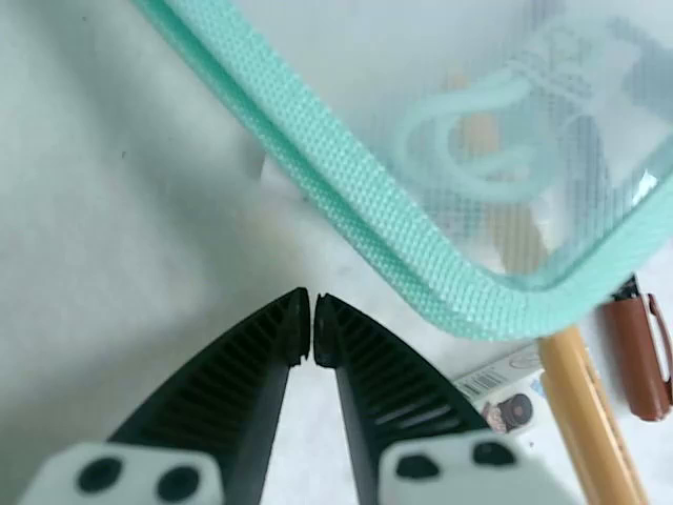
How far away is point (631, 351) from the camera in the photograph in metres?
0.16

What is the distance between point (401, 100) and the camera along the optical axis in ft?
0.50

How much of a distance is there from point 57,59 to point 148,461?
13.6cm

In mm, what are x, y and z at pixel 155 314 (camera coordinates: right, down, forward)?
(-61, 19, 150)

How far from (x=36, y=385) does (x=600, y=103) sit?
0.21m

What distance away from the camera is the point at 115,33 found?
155mm

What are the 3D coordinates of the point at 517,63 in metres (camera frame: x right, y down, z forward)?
(0.058, -0.065, 0.163)

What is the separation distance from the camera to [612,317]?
0.536 feet

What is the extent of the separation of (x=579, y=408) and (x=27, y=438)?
6.39 inches

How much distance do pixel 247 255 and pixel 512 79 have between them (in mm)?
107

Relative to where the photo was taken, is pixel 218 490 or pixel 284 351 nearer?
pixel 218 490

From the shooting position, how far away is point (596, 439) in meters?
0.13

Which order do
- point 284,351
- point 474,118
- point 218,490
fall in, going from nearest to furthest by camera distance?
point 218,490 → point 284,351 → point 474,118

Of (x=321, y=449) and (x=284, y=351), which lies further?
(x=321, y=449)

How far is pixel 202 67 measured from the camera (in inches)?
5.13

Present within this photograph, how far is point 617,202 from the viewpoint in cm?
15.8

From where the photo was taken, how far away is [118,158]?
0.15 m

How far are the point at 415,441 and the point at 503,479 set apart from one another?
1.5cm

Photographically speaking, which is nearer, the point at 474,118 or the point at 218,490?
the point at 218,490

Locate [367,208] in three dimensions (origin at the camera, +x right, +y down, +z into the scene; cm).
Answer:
(0.5, -1.1, 12.1)

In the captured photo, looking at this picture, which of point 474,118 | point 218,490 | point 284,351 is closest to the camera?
point 218,490

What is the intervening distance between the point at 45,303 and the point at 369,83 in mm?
121

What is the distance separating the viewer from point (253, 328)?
4.63 inches
